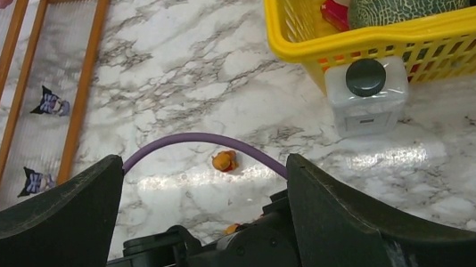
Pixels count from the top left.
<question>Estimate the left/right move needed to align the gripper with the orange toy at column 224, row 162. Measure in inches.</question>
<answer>right: 0.7 in</answer>
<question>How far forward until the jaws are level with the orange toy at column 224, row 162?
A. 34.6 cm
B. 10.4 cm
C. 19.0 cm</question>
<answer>C. 19.0 cm</answer>
